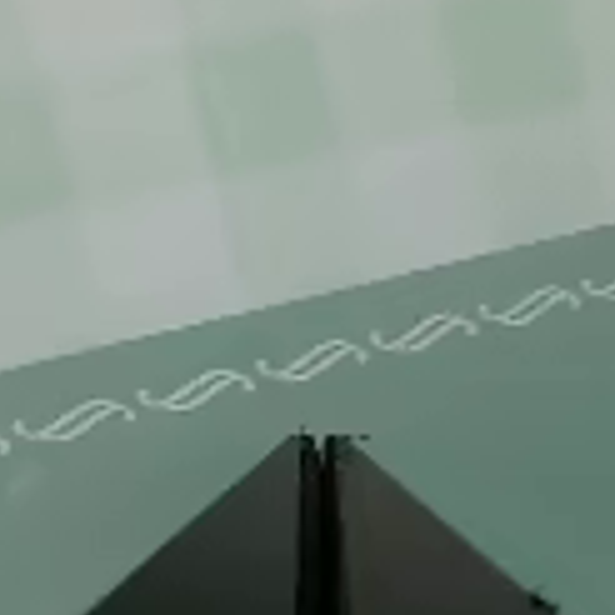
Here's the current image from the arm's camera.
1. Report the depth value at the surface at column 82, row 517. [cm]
33.4
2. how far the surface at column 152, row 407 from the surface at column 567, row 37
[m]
0.170
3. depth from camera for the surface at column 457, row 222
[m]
0.360
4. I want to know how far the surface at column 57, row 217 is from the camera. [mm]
333
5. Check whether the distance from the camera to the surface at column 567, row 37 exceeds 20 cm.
Yes
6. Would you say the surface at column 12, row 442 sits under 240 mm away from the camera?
No
